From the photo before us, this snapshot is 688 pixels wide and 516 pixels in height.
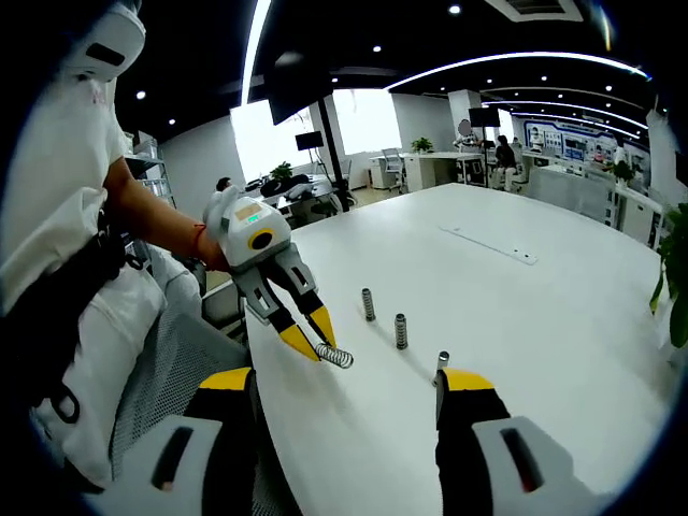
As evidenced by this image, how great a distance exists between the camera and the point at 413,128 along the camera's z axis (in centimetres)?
494.8

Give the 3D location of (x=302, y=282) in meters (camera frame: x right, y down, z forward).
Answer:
(-0.051, 0.018, 0.252)

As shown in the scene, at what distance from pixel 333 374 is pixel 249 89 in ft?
15.935

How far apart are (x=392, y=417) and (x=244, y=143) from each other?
4.886 metres

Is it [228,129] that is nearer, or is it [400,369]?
[400,369]

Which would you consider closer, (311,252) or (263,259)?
(263,259)

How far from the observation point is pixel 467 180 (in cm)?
348.8

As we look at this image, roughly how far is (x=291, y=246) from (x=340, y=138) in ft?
16.712

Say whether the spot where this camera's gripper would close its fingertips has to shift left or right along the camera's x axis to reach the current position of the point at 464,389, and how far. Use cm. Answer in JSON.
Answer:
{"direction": "right", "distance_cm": 4.2}

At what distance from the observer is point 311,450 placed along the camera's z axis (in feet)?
0.615

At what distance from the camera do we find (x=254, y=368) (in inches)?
12.17

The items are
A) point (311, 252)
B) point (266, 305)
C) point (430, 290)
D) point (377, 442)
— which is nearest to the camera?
point (377, 442)

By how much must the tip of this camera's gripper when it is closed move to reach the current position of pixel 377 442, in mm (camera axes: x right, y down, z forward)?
(28, 127, 62)

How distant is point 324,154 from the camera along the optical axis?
437.2cm

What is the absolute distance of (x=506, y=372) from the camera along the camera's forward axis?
21.3cm

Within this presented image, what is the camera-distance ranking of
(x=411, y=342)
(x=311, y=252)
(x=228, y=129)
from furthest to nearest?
(x=228, y=129) > (x=311, y=252) > (x=411, y=342)

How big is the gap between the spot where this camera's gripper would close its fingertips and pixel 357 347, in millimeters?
201

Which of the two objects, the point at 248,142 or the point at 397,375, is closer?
the point at 397,375

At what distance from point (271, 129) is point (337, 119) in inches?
58.14

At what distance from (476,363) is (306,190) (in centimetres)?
100.2

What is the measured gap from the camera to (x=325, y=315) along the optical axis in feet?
0.789

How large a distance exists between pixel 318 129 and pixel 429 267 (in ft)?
15.708

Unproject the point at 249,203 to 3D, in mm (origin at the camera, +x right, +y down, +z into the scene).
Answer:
(-98, -62, 205)

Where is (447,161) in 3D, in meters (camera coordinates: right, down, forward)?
(1.862, -1.957, 3.624)

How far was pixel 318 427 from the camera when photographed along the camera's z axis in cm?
21.5

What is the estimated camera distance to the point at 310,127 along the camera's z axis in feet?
13.484

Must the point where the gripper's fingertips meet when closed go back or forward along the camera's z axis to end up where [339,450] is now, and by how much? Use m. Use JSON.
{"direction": "forward", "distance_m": 0.059}
